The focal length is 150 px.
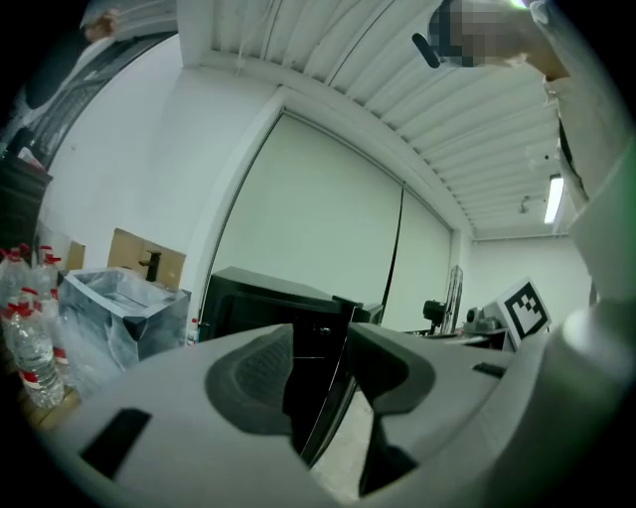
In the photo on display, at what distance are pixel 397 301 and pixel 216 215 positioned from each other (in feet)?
6.552

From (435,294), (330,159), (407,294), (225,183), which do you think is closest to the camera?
(225,183)

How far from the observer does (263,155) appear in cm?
111.1

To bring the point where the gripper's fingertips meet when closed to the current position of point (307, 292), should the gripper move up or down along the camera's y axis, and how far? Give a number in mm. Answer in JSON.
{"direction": "down", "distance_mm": 69}

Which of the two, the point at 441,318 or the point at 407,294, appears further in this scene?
the point at 407,294

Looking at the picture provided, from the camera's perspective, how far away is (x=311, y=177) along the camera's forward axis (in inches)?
50.11

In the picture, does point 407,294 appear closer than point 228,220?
No

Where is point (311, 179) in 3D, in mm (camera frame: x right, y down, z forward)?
(-66, -657, 1272)

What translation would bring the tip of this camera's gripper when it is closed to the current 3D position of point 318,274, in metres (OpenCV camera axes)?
(-0.011, 0.139, 1.156)

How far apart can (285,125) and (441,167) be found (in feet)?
7.027

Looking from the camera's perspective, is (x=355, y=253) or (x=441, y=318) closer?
(x=441, y=318)

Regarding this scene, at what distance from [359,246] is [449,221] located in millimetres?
2308

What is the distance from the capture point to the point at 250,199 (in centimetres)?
106.7

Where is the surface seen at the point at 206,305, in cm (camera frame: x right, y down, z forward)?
(-23.4, 11.1, 26.0)

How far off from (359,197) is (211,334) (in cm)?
156.5

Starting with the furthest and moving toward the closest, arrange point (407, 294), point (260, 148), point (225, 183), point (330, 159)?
point (407, 294) > point (330, 159) > point (260, 148) > point (225, 183)

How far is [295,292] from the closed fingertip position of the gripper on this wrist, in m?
0.282

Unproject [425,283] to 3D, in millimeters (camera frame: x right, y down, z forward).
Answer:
(1613, 476, 1965)

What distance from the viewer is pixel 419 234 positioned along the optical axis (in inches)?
75.65

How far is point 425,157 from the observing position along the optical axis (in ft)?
5.266

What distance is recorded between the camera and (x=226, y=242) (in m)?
0.990

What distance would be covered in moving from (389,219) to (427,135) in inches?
46.87

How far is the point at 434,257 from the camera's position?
6.904 feet

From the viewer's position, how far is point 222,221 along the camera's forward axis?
939mm

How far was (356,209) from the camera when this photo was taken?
4.753 feet

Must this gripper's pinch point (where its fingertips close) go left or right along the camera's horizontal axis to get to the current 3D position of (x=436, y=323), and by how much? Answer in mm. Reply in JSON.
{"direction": "right", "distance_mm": 945}

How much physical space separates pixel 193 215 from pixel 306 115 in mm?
1439
